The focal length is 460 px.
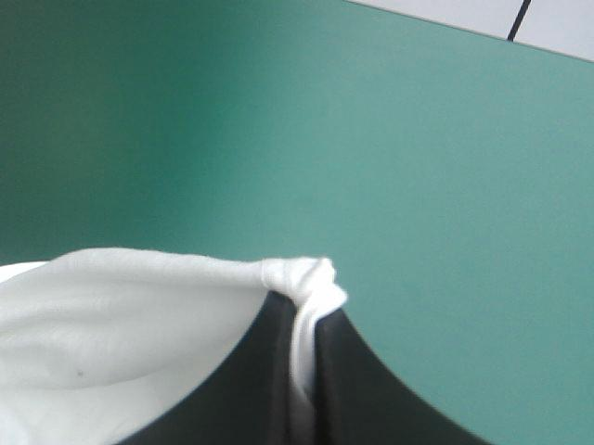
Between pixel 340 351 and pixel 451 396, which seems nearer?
pixel 340 351

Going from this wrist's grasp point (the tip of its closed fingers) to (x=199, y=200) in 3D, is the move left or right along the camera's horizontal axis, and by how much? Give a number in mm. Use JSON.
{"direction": "left", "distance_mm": 81}

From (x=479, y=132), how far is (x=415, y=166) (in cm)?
7.5

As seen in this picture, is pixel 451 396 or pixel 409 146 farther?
pixel 409 146

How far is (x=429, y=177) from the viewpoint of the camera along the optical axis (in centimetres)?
40.3

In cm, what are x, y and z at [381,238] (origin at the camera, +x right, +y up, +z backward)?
(7.0, -3.1, -37.5)

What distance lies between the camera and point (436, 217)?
15.21 inches

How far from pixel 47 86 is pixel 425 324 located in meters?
0.384

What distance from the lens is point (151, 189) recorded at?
14.97 inches

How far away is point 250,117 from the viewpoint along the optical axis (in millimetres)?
419

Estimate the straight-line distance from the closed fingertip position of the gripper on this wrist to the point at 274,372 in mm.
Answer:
43

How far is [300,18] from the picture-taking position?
47.6 centimetres

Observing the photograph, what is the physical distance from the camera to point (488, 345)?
34.4cm

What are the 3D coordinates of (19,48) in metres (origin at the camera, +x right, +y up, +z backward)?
(-0.260, 0.144, -0.436)

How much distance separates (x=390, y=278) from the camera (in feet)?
1.184

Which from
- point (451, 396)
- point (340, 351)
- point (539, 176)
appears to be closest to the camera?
point (340, 351)

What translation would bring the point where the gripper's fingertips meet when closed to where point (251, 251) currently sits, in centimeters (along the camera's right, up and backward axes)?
(-3.7, -0.8, -24.1)

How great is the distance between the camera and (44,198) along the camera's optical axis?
37.1cm

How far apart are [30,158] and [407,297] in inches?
12.91

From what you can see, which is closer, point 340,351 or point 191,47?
point 340,351

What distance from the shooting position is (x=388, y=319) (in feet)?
1.138

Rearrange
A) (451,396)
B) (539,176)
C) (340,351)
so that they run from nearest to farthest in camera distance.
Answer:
(340,351) → (451,396) → (539,176)

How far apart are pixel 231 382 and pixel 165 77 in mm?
401

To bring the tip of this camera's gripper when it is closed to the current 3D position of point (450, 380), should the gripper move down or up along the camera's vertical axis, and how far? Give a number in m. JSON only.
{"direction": "down", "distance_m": 0.097}

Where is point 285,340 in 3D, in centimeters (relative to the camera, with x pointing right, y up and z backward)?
(-0.2, -2.8, -9.1)

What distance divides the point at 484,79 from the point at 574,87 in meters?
0.088

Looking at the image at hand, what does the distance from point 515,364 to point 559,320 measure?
5.3 cm
